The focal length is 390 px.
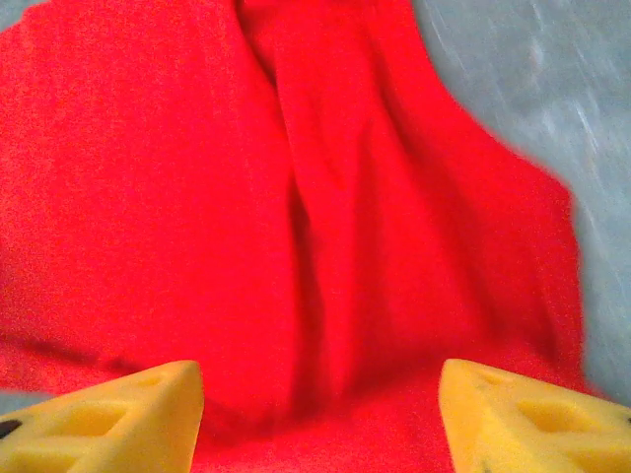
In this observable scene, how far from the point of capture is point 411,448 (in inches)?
7.10

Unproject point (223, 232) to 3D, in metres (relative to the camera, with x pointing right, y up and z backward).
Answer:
(-0.062, 0.001, -0.250)

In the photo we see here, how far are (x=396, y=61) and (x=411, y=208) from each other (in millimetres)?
74

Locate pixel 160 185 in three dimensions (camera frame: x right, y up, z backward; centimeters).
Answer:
(-11.6, 3.5, -27.9)

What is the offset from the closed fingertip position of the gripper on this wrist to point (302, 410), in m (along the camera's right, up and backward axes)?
(-0.010, -0.068, -0.130)

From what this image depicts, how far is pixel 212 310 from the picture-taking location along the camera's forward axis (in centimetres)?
25.6

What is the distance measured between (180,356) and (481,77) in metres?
0.26

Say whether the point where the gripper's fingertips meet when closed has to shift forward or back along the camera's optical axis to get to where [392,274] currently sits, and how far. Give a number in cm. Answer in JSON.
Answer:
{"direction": "forward", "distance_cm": 10.1}

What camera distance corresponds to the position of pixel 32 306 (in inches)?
14.80

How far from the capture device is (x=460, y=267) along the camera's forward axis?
18.1cm

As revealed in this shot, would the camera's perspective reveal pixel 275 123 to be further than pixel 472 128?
Yes

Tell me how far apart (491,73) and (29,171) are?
417mm

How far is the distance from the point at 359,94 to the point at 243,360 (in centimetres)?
17.3

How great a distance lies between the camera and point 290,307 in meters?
0.23

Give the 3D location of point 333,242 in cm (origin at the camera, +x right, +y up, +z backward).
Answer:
(0.8, -0.5, -20.8)

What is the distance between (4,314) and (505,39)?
51.0 cm

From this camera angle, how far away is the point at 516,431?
61mm

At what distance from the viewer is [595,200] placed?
157 mm

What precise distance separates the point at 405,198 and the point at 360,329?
2.85 inches

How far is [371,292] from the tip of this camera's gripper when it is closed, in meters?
0.11

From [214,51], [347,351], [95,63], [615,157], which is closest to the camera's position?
[615,157]

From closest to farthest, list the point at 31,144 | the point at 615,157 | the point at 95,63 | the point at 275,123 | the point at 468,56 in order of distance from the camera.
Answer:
the point at 615,157 < the point at 468,56 < the point at 275,123 < the point at 95,63 < the point at 31,144

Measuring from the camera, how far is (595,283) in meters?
0.16

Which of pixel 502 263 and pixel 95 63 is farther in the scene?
pixel 95 63

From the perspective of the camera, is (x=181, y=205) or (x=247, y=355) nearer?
(x=247, y=355)

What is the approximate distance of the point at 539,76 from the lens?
167mm

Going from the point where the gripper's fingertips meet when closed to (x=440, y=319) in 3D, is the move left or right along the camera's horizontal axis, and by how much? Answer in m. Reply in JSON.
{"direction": "right", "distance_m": 0.057}
